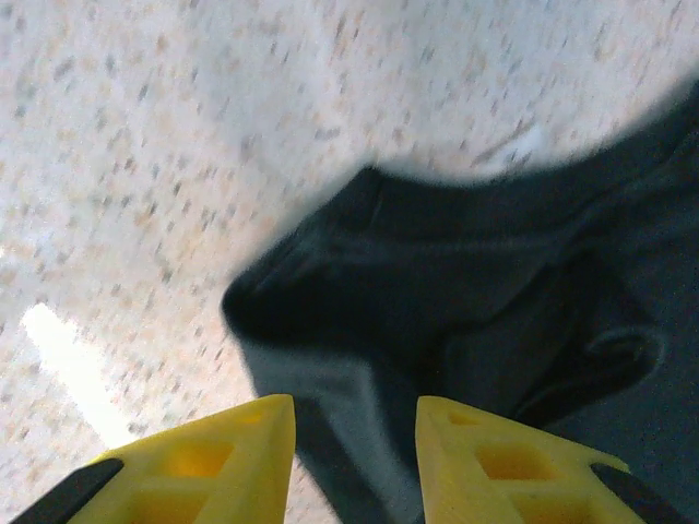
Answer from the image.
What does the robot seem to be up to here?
Probably handling a piece of cloth

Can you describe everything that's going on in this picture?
A piece of dark, nearly black fabric lies rumpled on a pale surface speckled with brown and grey. Two yellow gripper fingers reach in from the bottom edge, and a bright streak of light falls on the surface at the left.

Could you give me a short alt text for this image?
Yellow gripper fingers over crumpled dark fabric on a speckled light surface.

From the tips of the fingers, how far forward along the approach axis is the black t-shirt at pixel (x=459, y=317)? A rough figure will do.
72 mm.

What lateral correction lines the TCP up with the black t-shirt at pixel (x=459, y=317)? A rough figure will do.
Right by 40 mm.

